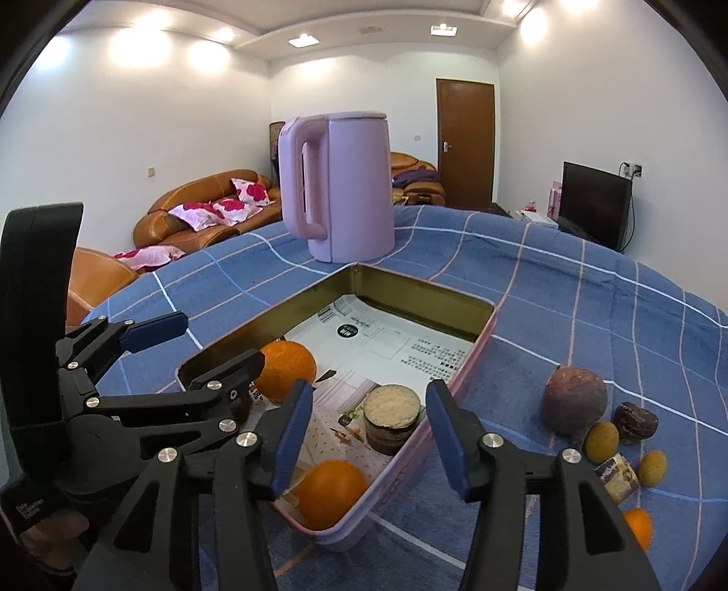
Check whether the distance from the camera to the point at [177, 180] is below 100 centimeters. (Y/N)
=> N
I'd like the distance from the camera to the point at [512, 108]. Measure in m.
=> About 2.505 meters
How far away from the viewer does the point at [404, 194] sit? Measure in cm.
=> About 288.0 centimeters
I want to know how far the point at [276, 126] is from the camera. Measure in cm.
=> About 353.3 centimeters
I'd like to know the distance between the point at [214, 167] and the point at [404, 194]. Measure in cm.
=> About 229.1 centimeters
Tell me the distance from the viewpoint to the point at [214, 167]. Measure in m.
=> About 2.648 meters
